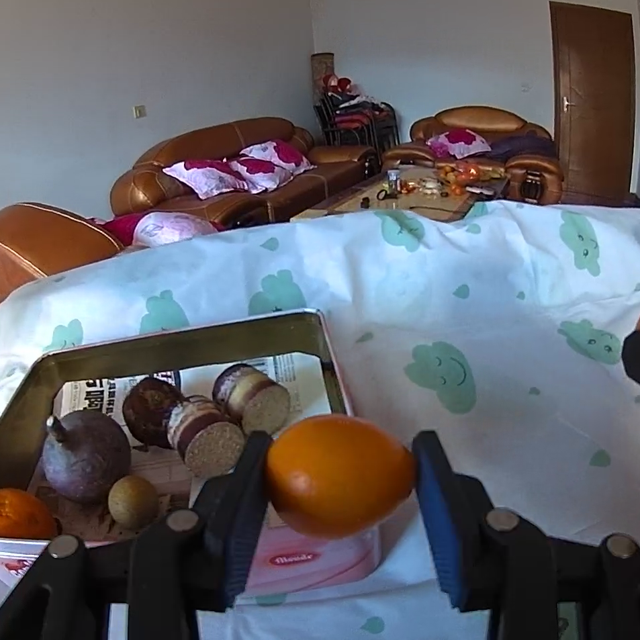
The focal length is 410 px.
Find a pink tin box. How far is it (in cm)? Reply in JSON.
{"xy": [288, 562], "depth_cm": 13.0}
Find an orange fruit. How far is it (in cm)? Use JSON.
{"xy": [337, 474], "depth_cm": 9.5}
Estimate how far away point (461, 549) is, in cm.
7.0
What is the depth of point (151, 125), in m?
2.374
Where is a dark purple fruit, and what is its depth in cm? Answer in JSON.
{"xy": [86, 447], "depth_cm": 16.3}
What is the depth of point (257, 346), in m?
0.259
